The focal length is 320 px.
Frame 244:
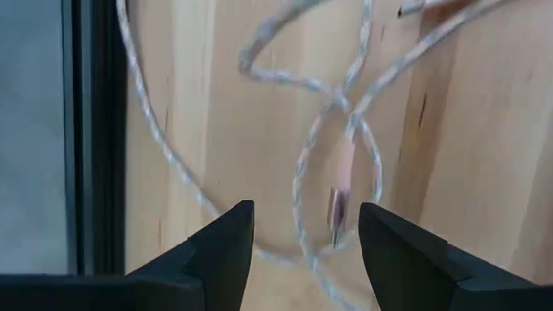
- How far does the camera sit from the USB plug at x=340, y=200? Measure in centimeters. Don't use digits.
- Fourteen centimetres
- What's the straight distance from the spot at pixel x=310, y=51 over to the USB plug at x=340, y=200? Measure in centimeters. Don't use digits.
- Six centimetres
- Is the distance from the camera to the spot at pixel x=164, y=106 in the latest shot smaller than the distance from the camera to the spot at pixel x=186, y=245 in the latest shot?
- No
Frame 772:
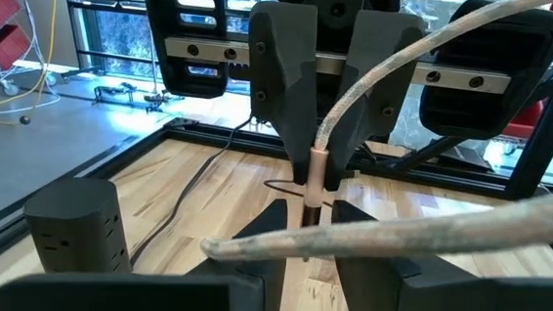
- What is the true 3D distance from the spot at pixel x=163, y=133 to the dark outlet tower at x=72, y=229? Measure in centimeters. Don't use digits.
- Fifty-four centimetres
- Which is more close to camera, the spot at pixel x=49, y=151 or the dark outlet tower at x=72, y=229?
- The dark outlet tower at x=72, y=229
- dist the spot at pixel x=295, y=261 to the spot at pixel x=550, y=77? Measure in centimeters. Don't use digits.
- Fifty-two centimetres
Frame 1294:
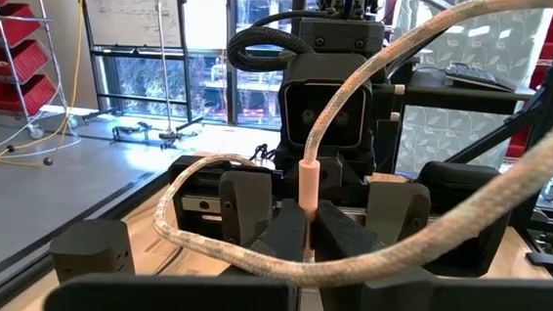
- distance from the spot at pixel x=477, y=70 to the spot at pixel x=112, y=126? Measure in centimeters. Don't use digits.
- Three hundred sixty-six centimetres
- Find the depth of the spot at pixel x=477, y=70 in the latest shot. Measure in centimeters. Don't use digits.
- One hundred seven centimetres
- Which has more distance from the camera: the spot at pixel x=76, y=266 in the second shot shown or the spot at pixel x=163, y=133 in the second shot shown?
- The spot at pixel x=163, y=133 in the second shot shown
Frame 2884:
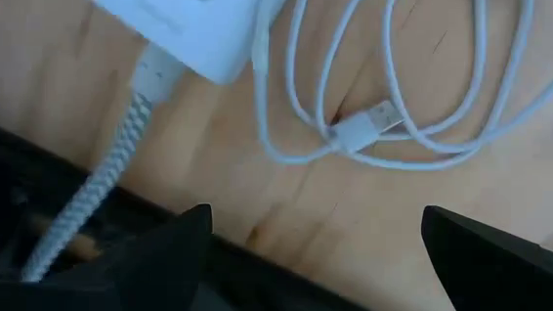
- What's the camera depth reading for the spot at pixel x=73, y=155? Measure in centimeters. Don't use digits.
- Seventeen centimetres
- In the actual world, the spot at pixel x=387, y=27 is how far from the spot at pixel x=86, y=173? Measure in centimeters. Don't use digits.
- Seventeen centimetres
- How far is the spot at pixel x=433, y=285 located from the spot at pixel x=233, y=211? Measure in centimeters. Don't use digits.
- Thirteen centimetres
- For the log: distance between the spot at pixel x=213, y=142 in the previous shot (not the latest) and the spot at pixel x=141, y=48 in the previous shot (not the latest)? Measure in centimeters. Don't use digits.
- One hundred forty centimetres
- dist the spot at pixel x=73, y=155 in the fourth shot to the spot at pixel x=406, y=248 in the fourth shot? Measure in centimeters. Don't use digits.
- Nineteen centimetres
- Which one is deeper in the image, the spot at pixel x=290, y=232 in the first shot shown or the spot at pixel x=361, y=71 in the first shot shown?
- The spot at pixel x=290, y=232 in the first shot shown
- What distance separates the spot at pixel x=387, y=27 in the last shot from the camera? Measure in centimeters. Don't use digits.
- Fourteen centimetres
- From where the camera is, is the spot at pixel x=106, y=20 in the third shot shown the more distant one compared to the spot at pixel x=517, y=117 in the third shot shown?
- Yes
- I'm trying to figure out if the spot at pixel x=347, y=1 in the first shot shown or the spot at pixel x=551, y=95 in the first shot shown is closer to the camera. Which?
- The spot at pixel x=551, y=95 in the first shot shown
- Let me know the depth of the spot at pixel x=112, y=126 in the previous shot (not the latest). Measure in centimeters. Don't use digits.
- Three hundred sixty-seven centimetres
